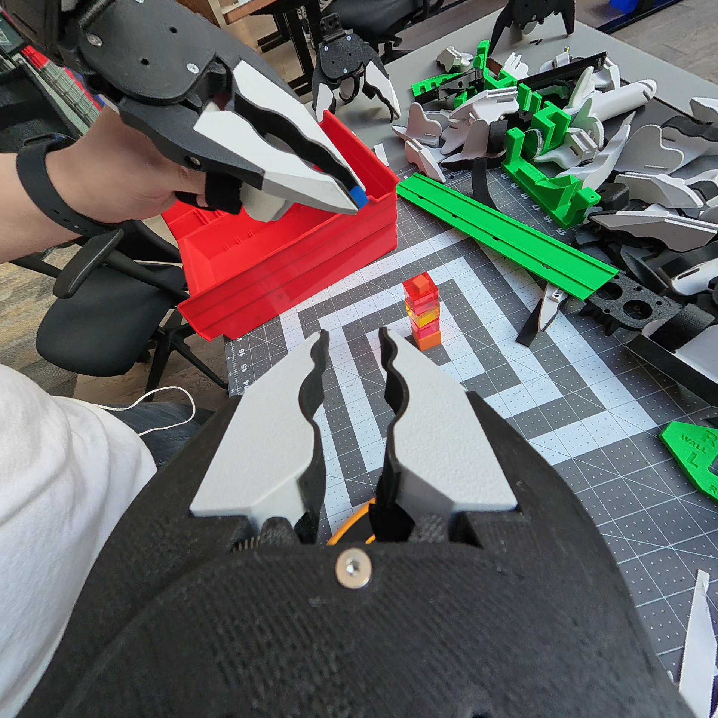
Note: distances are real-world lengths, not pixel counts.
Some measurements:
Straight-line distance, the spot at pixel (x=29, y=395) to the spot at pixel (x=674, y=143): 715 millimetres.
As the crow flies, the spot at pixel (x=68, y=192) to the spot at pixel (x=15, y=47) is 3806 millimetres.
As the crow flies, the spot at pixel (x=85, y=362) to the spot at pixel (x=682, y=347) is 1401 millimetres.
